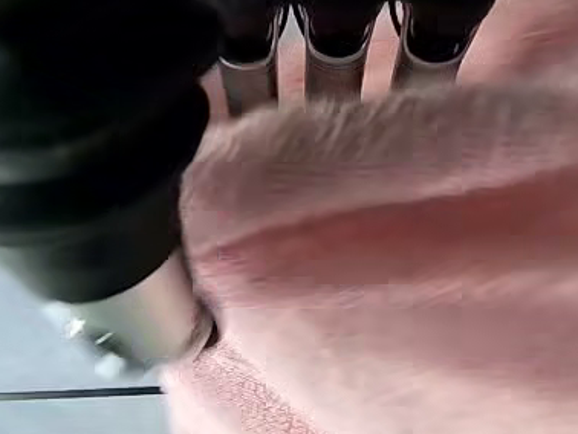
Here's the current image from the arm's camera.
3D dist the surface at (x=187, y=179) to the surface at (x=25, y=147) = 83 mm
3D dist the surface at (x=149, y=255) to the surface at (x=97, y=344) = 40 mm
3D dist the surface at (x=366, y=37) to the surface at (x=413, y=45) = 15 mm
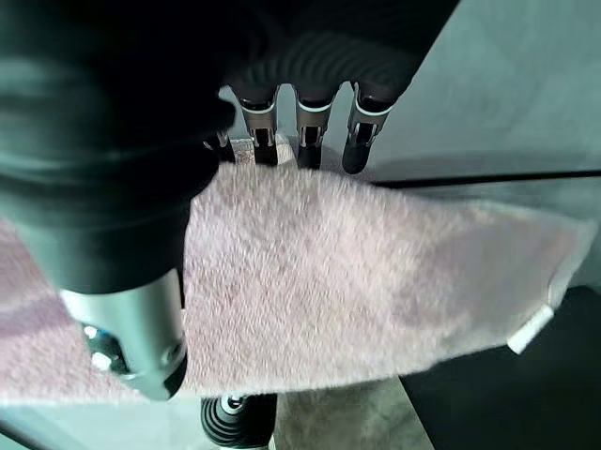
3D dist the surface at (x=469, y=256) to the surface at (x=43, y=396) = 278 mm
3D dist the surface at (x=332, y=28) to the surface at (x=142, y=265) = 65 mm
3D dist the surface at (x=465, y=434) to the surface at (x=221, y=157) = 329 mm
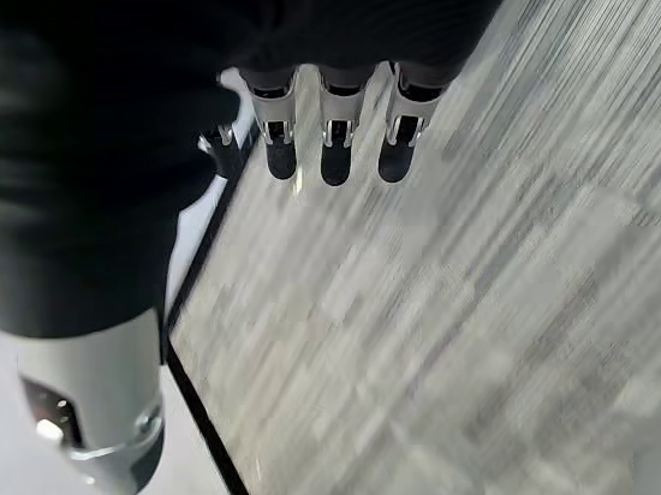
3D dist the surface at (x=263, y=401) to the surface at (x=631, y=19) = 1075 mm
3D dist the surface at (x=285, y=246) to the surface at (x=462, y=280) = 503 mm
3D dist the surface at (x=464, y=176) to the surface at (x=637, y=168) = 246 mm
